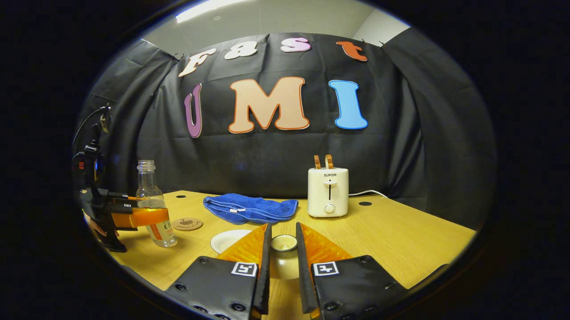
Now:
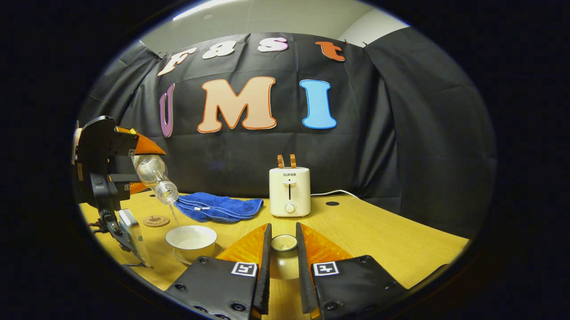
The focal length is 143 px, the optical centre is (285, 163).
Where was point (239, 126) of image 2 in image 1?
[272, 127]
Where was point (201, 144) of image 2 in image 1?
[232, 145]
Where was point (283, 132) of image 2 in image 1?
[316, 132]
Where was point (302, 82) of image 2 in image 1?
[331, 83]
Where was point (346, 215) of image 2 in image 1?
[379, 215]
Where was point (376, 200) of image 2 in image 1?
[405, 200]
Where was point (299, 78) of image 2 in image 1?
[328, 78]
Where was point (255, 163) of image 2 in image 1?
[289, 163]
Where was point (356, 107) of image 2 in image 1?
[384, 107]
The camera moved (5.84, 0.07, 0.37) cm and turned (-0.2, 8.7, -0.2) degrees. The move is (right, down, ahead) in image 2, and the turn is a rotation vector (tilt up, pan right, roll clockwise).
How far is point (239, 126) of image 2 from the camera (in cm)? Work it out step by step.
Same point in image 1: (272, 127)
Lens distortion: too large to triangulate
Depth ≈ 63.9 cm
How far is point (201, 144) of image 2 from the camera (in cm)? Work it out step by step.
Same point in image 1: (232, 145)
Lens distortion: too large to triangulate
Depth ≈ 62.5 cm
